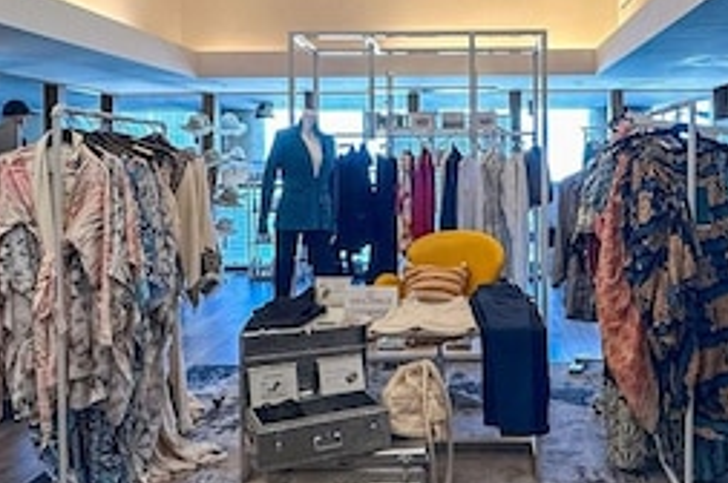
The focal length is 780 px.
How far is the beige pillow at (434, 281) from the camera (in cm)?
409.0
